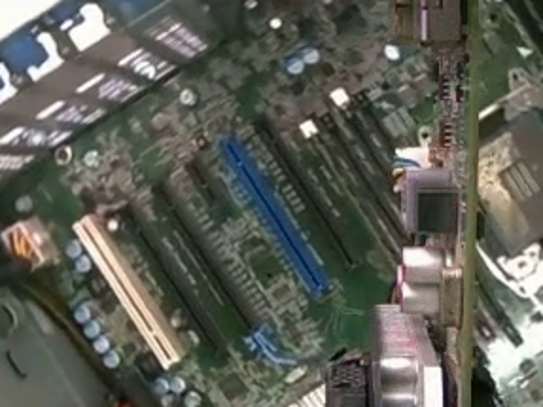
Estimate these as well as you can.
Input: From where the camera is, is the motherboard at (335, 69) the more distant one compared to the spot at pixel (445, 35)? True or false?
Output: true
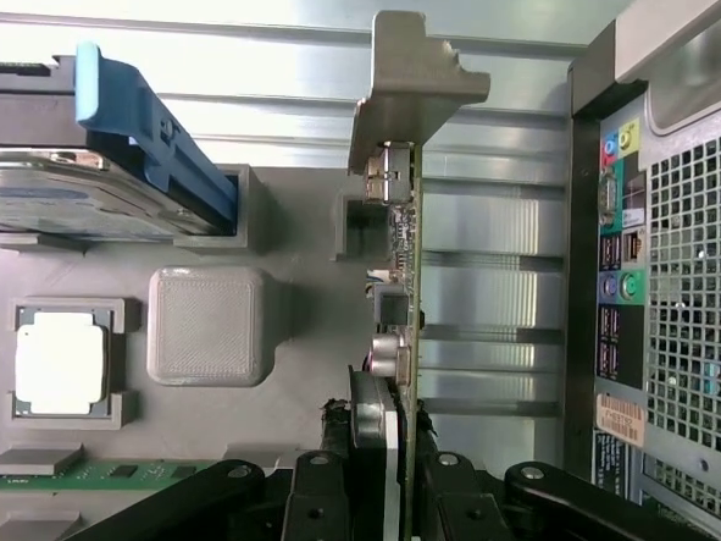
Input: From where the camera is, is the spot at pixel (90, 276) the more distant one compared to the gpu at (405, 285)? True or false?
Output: true
